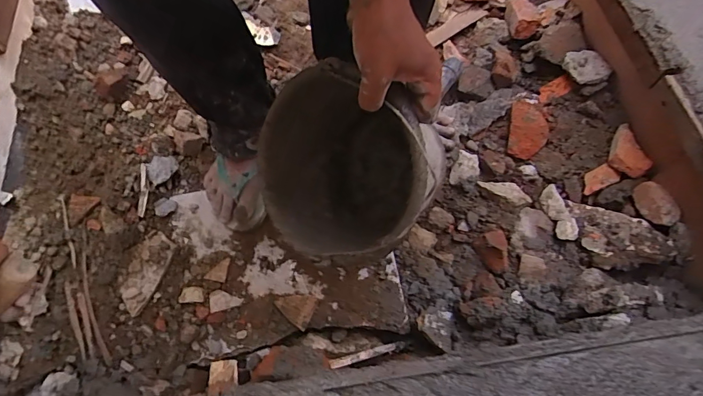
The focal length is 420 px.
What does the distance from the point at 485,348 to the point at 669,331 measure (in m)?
0.195

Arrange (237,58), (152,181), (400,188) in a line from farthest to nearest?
(152,181) → (237,58) → (400,188)

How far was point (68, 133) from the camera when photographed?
830mm

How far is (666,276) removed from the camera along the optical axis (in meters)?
0.649

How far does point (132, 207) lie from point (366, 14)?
0.597 metres

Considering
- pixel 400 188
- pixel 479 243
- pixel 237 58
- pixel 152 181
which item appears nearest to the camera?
pixel 400 188

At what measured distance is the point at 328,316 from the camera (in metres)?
0.686

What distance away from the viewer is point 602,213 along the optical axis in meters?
0.700

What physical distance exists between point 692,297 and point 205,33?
76.5 centimetres

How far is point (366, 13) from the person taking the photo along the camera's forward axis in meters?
0.371

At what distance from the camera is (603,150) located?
75.2 centimetres

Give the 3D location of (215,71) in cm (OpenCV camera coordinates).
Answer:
(-19.6, -18.2, 60.9)

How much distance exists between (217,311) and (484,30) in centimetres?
78.8

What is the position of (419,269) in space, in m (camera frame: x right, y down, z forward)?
(0.116, 0.121, 0.723)

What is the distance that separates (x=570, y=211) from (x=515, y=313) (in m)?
0.209

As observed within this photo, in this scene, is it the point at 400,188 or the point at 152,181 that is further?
the point at 152,181

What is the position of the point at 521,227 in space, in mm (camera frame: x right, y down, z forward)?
(287, 50, 717)

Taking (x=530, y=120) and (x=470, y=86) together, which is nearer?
(x=530, y=120)

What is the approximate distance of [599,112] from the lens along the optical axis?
0.772m

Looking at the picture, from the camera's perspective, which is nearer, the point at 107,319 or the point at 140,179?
the point at 107,319

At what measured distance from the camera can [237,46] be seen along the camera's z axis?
0.649 meters

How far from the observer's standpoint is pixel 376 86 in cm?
39.7

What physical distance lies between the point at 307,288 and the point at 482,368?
1.073 feet
